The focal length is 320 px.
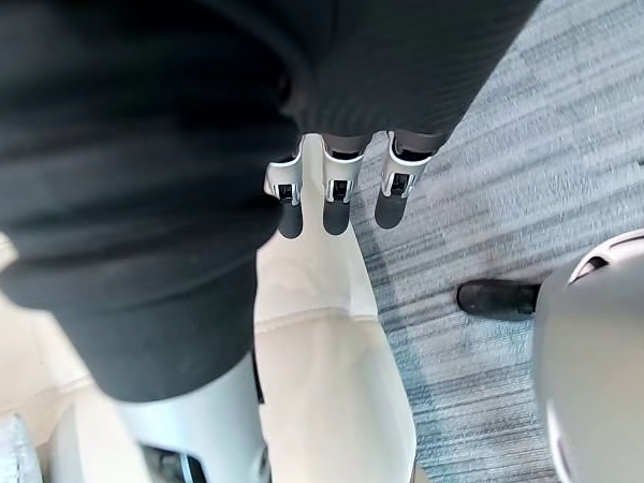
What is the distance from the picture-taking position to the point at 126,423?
0.206 ft

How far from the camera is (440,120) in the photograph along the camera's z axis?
0.09 metres

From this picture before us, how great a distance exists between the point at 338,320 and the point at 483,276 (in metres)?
0.32

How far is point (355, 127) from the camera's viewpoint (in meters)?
0.09

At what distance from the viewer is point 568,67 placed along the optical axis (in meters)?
0.54

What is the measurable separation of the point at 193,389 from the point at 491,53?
91 millimetres

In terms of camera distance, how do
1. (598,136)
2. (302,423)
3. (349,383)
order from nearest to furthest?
(302,423) → (349,383) → (598,136)

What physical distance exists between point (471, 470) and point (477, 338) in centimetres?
22.6

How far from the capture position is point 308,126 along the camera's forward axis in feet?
0.27

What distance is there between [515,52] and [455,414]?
627mm

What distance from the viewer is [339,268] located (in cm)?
42.2

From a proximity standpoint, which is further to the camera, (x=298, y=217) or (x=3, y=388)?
(x=3, y=388)

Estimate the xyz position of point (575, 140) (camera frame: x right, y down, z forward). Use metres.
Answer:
(0.396, -0.158, 0.523)

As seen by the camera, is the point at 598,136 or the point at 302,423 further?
the point at 598,136

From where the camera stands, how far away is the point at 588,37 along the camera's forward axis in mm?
536

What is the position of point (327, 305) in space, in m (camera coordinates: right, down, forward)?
(0.006, 0.068, 0.337)

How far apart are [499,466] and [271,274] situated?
1.752ft

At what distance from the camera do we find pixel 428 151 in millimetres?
129

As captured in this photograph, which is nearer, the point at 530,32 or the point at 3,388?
the point at 3,388

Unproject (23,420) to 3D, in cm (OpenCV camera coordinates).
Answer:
(-28.5, 17.0, 28.9)

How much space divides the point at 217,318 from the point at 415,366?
586 millimetres

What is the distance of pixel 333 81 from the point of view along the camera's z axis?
0.222 feet

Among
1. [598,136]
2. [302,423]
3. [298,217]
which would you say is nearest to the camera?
[298,217]
